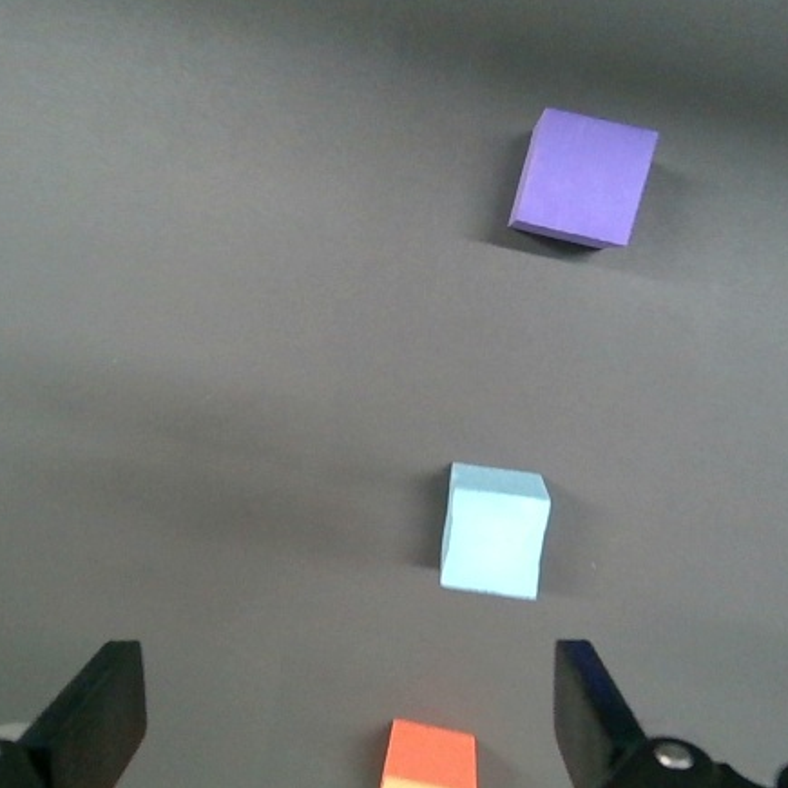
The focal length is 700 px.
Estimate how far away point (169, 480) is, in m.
0.491
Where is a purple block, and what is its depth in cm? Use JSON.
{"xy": [582, 176], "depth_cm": 37.2}
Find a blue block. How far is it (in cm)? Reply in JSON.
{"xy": [495, 533], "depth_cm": 40.1}
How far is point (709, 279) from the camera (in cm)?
42.9
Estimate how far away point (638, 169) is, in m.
0.368
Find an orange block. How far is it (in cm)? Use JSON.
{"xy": [428, 783], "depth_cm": 45.3}
